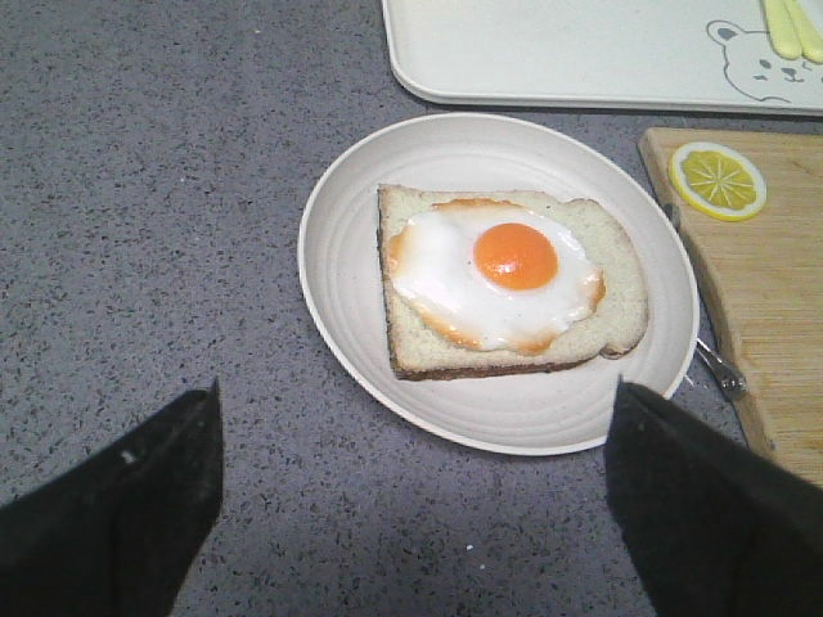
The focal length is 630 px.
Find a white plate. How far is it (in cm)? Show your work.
Position in the image: (556, 411)
Endpoints: (310, 197), (684, 370)
Apparent size = sqrt((684 - 310)^2 + (370 - 197)^2) = 412 px
True size: about 19.5 cm
Depth = focal length * true size / apparent size = 630 * 19.5 / 412 = 29.8 cm
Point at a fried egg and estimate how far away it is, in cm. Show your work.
Position in the image: (498, 277)
Endpoints: (440, 204), (548, 345)
Apparent size = sqrt((548 - 440)^2 + (345 - 204)^2) = 178 px
True size: about 8.9 cm
Depth = focal length * true size / apparent size = 630 * 8.9 / 178 = 31.5 cm
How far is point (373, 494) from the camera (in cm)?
26.3
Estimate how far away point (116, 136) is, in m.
0.348
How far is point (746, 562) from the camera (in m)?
0.073
